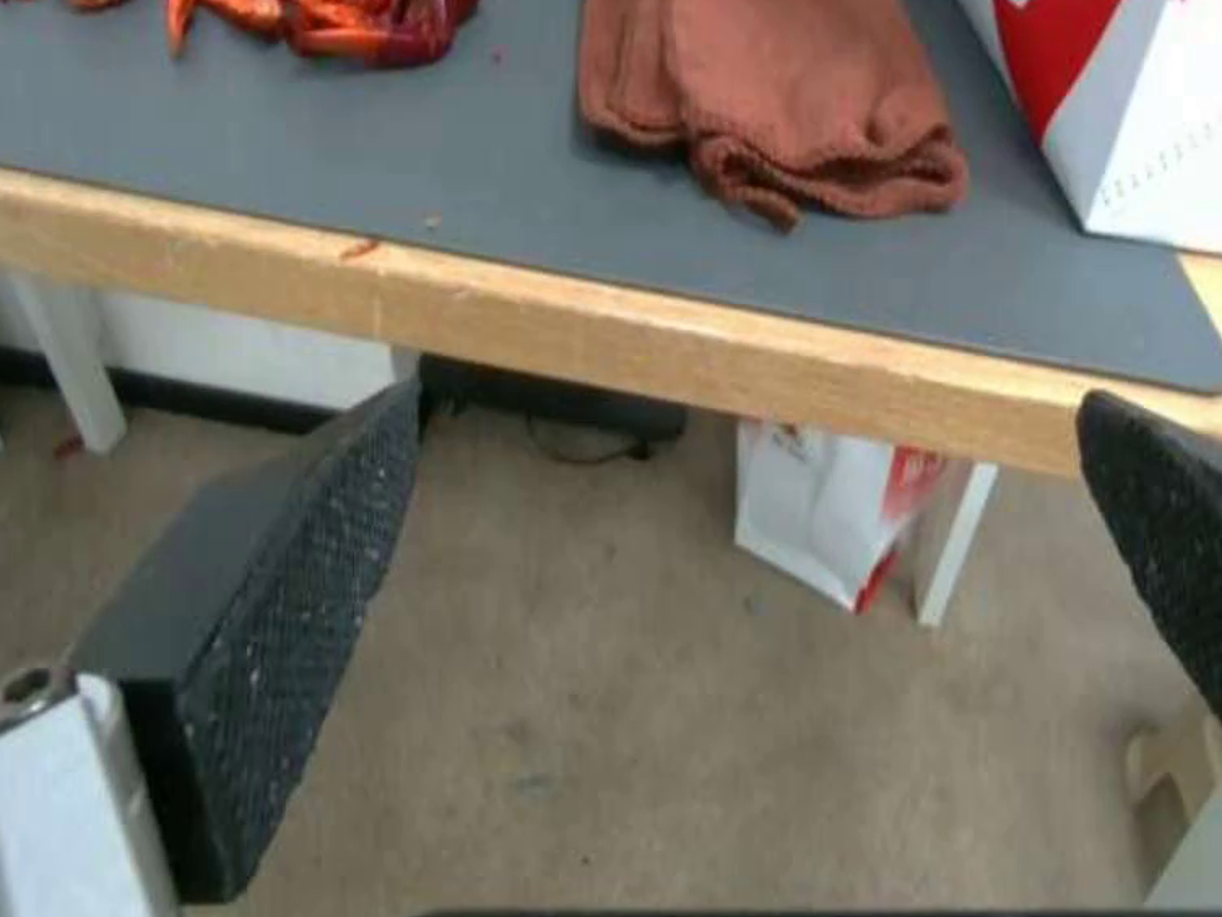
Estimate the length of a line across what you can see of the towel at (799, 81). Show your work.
Physical size ≈ 14.8 cm
Edges: (581, 34), (948, 114)
Apparent size = √((948 − 581)² + (114 − 34)²) = 376 px
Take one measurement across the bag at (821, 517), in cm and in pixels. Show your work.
Physical size ≈ 22.7 cm
Edges: (737, 500), (900, 533)
Apparent size = √((900 − 737)² + (533 − 500)²) = 166 px
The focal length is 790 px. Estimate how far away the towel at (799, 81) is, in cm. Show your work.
Distance from the camera = focal length × physical size / apparent size = 790 × 14.8 / 376 = 31.1 cm
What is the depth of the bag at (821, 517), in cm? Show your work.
Distance from the camera = focal length × physical size / apparent size = 790 × 22.7 / 166 = 108.0 cm
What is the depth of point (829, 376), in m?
0.235
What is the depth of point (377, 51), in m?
0.306
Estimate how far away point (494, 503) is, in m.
1.170
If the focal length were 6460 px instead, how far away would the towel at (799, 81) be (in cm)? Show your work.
Distance from the camera = focal length × physical size / apparent size = 6460 × 14.8 / 376 = 254.3 cm
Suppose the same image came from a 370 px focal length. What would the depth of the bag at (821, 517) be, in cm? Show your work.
Distance from the camera = focal length × physical size / apparent size = 370 × 22.7 / 166 = 50.6 cm
